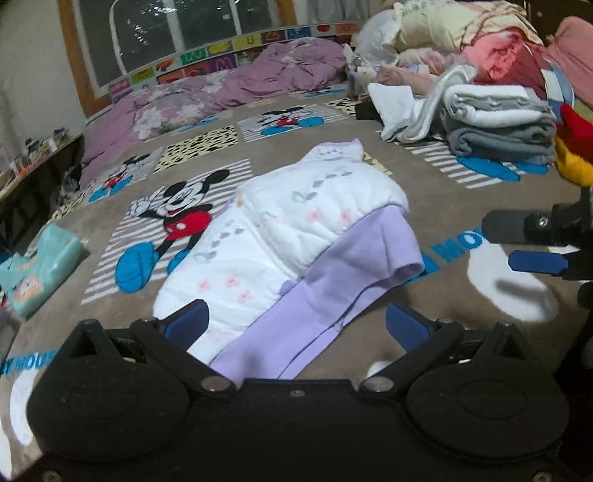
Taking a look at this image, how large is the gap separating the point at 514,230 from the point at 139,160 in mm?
1073

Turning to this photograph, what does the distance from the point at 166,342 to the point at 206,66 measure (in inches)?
70.66

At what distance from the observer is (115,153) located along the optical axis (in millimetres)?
1141

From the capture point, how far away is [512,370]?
52 mm

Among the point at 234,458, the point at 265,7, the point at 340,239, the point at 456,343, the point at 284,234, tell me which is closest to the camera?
the point at 234,458

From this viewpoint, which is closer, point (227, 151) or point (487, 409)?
point (487, 409)

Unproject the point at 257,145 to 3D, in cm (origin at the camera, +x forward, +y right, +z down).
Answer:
(65.5, -10.1, -23.3)

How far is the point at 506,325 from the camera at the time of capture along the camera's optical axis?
3.05 inches

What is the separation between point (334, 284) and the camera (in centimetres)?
21.5

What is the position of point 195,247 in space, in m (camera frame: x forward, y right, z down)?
(0.271, -0.105, 0.009)

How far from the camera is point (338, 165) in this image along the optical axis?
0.808 ft

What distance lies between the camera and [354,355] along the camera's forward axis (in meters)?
0.207

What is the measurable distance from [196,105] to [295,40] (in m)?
0.699

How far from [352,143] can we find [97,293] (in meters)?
0.506

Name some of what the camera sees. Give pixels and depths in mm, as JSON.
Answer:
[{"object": "garment", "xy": [296, 237], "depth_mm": 220}, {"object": "brown Mickey Mouse blanket", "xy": [463, 207], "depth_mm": 320}]

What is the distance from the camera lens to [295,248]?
22.0 cm

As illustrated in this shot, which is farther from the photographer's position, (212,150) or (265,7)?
(265,7)

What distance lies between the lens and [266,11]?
1.351m
